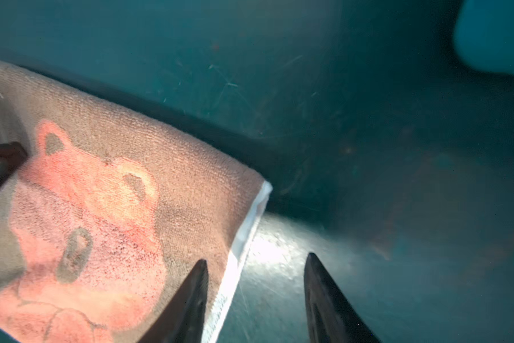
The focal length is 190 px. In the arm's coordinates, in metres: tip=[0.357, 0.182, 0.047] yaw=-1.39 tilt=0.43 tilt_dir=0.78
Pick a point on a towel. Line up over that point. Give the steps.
Towel: at (125, 201)
Where the gripper would land: (257, 240)
Error right in the image ≈ -0.095 m
Error up in the image ≈ 0.018 m
Image right, in the arm's axes = (cos(yaw), sin(yaw)) = (cos(-1.39), sin(-1.39)) = (0.180, -0.984)
Image up, in the arm's axes = (-sin(yaw), cos(yaw)) = (0.984, 0.180)
Move = error right × image right + error up × image up = -0.095 × (0.180, -0.984) + 0.018 × (0.984, 0.180) = (0.001, 0.097) m
New position = tip + move = (0.357, 0.182) + (0.001, 0.097) = (0.358, 0.279) m
Length of the move = √(0.001² + 0.097²) = 0.097 m
Lined up before the move (within 0.02 m)? 0.097 ≥ 0.02, so no
